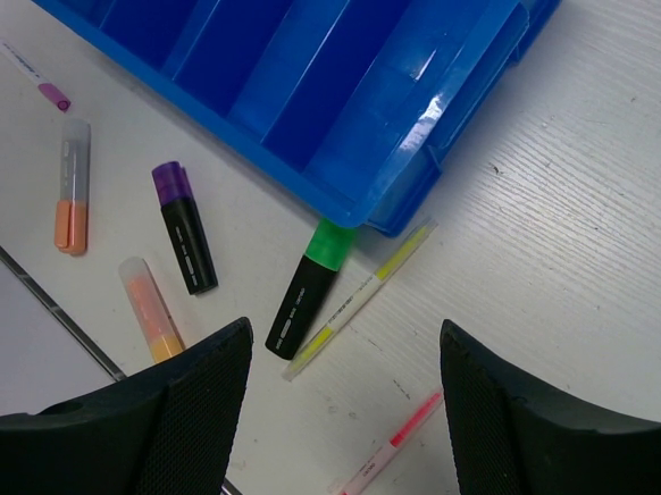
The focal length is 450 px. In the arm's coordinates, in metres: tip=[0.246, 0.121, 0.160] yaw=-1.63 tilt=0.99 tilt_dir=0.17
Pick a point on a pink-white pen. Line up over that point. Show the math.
Pink-white pen: at (47, 87)
Going straight down, the gripper lands at: (429, 319)
Offset right in the picture ≈ -0.358 m
Offset up in the picture ≈ 0.210 m
Picture right, in the arm's axes = (cos(yaw), sin(yaw)) = (cos(-1.63), sin(-1.63)) = (-0.059, -0.998)
Picture up, in the arm's axes = (-sin(yaw), cos(yaw)) = (0.998, -0.059)
Move = offset right × picture right + offset up × picture up = -0.358 × (-0.059, -0.998) + 0.210 × (0.998, -0.059) = (0.231, 0.345) m
New position = tip + move = (0.246, 0.121) + (0.231, 0.345) = (0.477, 0.466) m
Length of the move = √(0.231² + 0.345²) = 0.415 m
Lined up before the move (within 0.02 m)? 0.415 ≥ 0.02, so no
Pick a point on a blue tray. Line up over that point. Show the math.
Blue tray: at (346, 97)
Going straight down, the gripper lands at: (429, 319)
Offset right in the picture ≈ -0.053 m
Offset up in the picture ≈ 0.150 m
Picture right, in the arm's axes = (cos(yaw), sin(yaw)) = (cos(-1.63), sin(-1.63)) = (-0.059, -0.998)
Picture up, in the arm's axes = (-sin(yaw), cos(yaw)) = (0.998, -0.059)
Move = offset right × picture right + offset up × picture up = -0.053 × (-0.059, -0.998) + 0.150 × (0.998, -0.059) = (0.153, 0.044) m
New position = tip + move = (0.246, 0.121) + (0.153, 0.044) = (0.399, 0.165) m
Length of the move = √(0.153² + 0.044²) = 0.159 m
Lined up before the move (within 0.02 m)? 0.159 ≥ 0.02, so no
